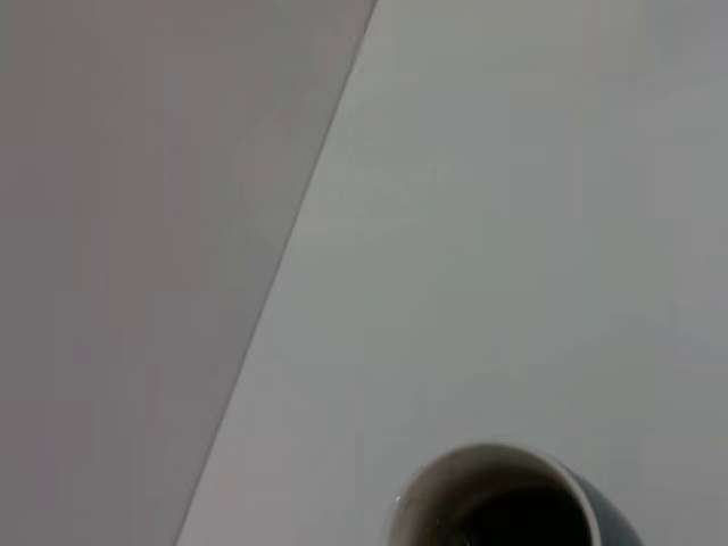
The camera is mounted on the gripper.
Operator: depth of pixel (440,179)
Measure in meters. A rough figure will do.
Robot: 0.48 meters
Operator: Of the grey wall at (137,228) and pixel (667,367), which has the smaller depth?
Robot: pixel (667,367)
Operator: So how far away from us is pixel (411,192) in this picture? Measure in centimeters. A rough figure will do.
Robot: 49 centimeters
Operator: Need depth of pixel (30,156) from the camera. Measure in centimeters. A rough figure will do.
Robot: 36 centimeters
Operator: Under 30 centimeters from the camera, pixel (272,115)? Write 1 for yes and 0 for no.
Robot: 0
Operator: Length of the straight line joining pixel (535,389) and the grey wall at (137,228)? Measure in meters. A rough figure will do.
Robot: 0.25 meters
